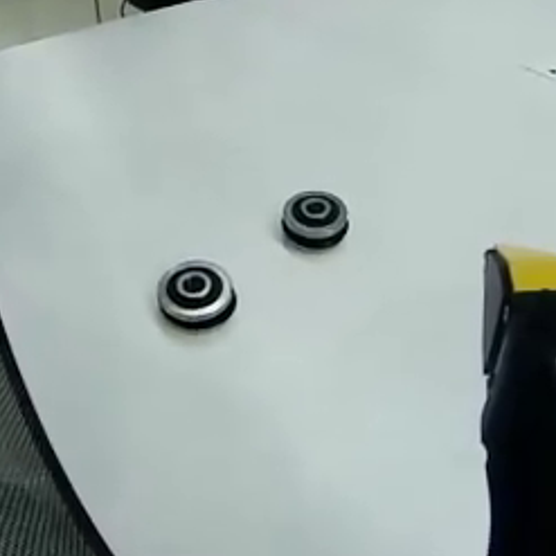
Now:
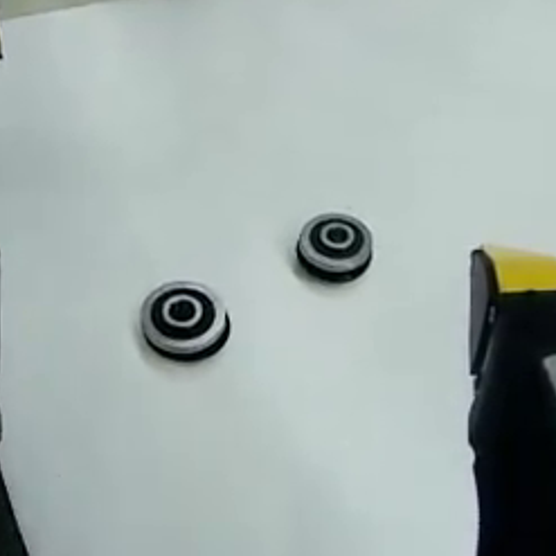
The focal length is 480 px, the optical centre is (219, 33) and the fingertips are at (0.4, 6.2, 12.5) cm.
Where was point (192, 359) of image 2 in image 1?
[205, 326]
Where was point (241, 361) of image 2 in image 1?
[248, 325]
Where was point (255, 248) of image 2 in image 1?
[243, 226]
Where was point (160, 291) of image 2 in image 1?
[174, 270]
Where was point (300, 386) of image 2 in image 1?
[303, 337]
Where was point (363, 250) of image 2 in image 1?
[339, 219]
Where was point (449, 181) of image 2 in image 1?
[409, 157]
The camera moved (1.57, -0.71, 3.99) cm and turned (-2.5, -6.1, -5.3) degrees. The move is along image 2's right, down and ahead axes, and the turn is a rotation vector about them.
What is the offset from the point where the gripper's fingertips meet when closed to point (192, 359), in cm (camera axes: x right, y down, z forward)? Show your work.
Same point in image 1: (205, 326)
Lens distortion: too large to triangulate
Depth ≈ 18.4 cm
Right of the camera ≈ -1.3 cm
Down from the camera ≈ 15.0 cm
Offset = (right, down, depth) - fingertips = (-1.3, 15.0, 18.4) - (0.4, 6.2, 12.5) = (-1.7, 8.8, 5.9) cm
Between the fingers? no
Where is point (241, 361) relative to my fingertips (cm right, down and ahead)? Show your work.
Same point in image 1: (248, 325)
Lens distortion: too large to triangulate
Depth ≈ 18.9 cm
Right of the camera ≈ 1.1 cm
Down from the camera ≈ 15.6 cm
Offset = (right, down, depth) - fingertips = (1.1, 15.6, 18.9) - (0.4, 6.2, 12.5) = (0.7, 9.4, 6.4) cm
Between the fingers? no
